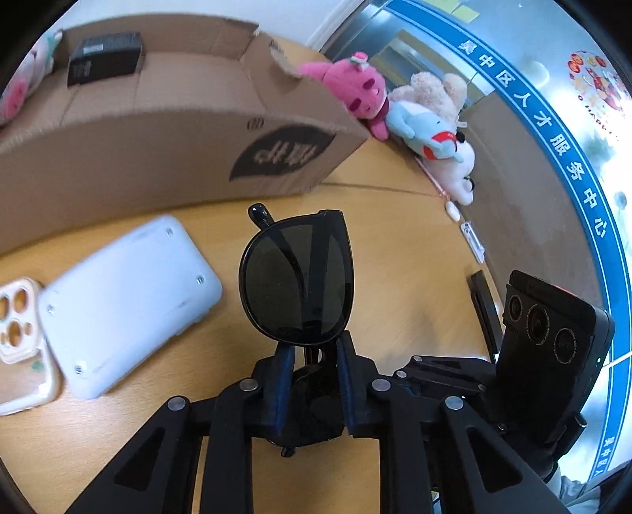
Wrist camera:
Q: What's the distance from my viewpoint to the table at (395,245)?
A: 29.1 cm
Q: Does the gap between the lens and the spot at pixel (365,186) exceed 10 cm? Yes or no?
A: Yes
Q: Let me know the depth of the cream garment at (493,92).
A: I can't answer that: there isn't a cream garment in the photo.
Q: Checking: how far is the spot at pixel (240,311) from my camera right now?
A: 15.2 cm
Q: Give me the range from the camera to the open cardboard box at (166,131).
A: 8.4 cm
